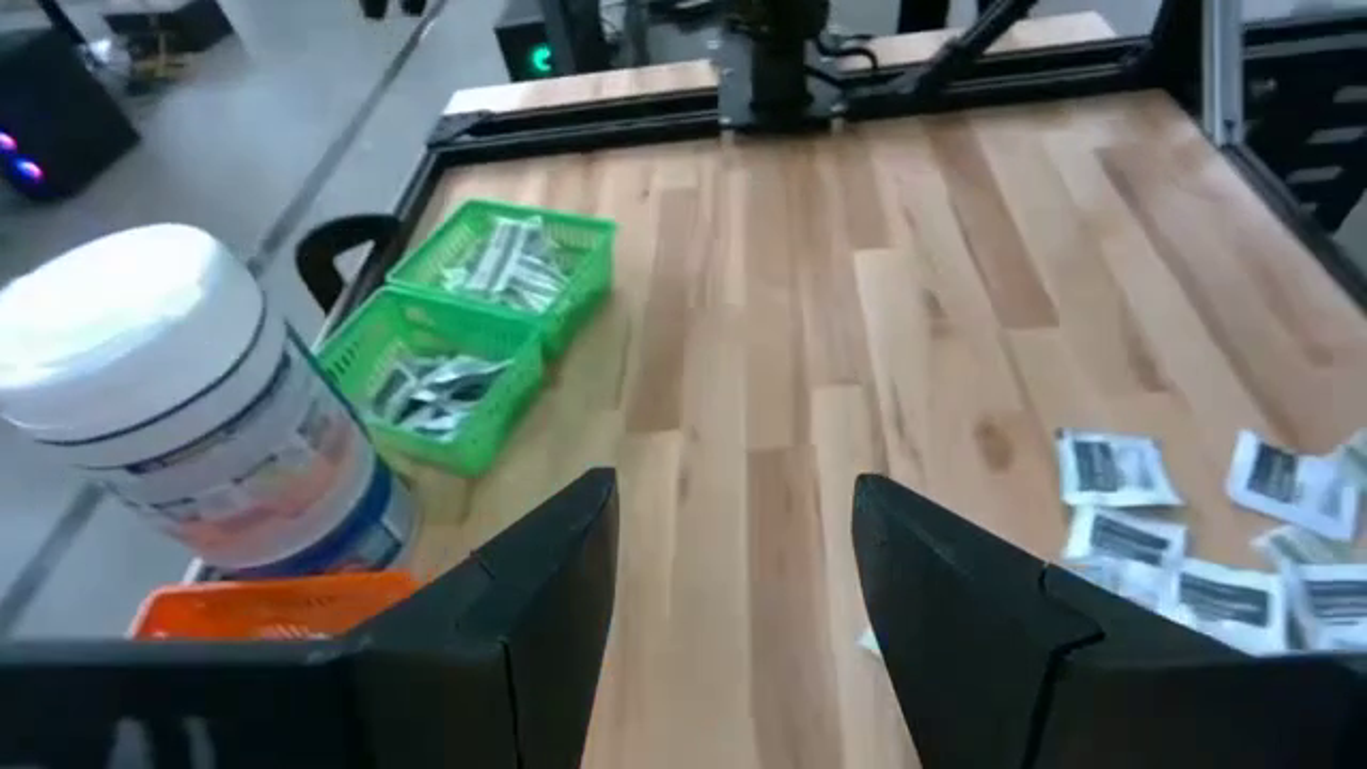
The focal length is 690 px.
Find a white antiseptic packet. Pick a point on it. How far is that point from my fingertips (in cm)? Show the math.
Where the fingertips would meet: at (751, 511), depth: about 11.0 cm
White antiseptic packet: at (1113, 473), depth: about 39.4 cm
Ahead = object depth - fingertip depth = 39.4 - 11.0 = 28.4 cm
Right of the fingertips: about 23.5 cm
Down from the fingertips: about 2.9 cm
Straight-line distance = sqrt(ahead^2 + right^2 + down^2) = sqrt(28.4^2 + 23.5^2 + 2.9^2) = 37.0 cm
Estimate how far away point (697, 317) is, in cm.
53.8
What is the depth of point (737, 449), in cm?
45.0
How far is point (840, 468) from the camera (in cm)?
42.8
